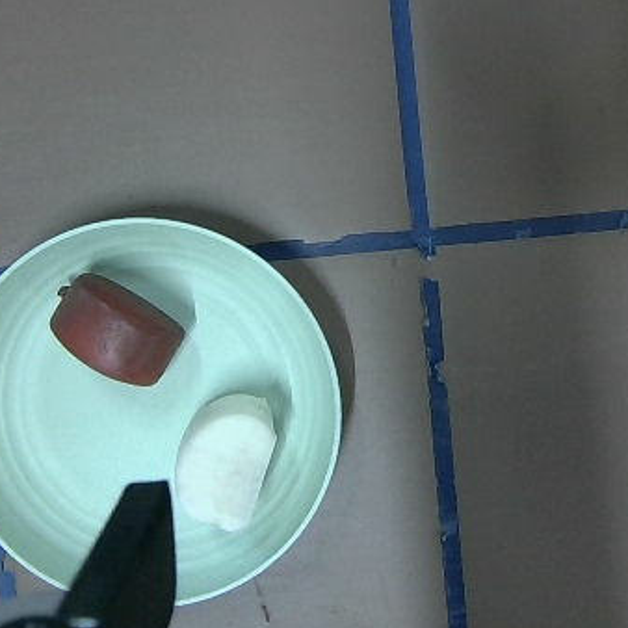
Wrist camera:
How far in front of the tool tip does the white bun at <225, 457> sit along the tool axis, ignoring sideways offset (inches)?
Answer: approx. 9.8 inches
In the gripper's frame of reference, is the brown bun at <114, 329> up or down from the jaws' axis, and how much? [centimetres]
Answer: 3.7 centimetres down
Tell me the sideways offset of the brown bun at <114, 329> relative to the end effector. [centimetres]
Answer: 13.5 centimetres left
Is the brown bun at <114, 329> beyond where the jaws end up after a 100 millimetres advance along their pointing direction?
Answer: yep
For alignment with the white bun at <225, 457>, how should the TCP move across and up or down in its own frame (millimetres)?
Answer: 82 millimetres left, 101 millimetres down
